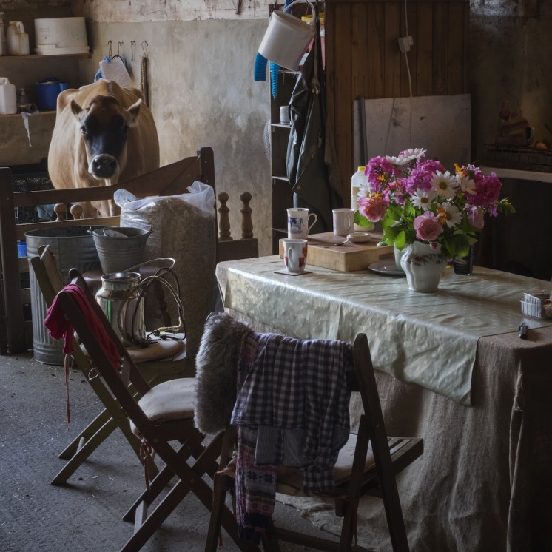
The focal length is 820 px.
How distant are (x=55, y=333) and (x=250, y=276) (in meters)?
1.04

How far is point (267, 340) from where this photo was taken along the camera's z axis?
225 cm

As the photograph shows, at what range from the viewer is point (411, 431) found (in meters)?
2.96

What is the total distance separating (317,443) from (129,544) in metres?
1.03

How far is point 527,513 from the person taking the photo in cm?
251

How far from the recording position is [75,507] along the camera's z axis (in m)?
3.45

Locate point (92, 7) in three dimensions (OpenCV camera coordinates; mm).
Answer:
(-2103, -3076, 9406)

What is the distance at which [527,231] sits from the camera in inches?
223

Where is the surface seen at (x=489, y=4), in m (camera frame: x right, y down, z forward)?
(1.46, -1.86, 5.64)

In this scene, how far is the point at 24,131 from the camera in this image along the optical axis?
9.48 meters

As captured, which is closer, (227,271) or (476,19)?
(227,271)

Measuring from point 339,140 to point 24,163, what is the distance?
5.37 m

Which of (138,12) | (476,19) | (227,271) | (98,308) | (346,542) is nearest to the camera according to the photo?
(346,542)

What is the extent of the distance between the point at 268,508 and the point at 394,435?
84 cm

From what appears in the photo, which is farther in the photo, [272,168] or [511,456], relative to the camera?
[272,168]

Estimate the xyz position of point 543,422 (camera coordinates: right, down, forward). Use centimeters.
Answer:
(82, 45, 252)

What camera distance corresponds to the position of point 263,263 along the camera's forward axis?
3.81 meters

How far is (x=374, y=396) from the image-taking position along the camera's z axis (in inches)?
87.7

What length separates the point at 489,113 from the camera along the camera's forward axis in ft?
18.9

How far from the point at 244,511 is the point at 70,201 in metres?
3.50

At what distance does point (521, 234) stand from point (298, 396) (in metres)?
3.87

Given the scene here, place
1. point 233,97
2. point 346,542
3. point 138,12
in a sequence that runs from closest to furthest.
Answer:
point 346,542 → point 233,97 → point 138,12

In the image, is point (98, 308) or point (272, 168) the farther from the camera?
point (272, 168)
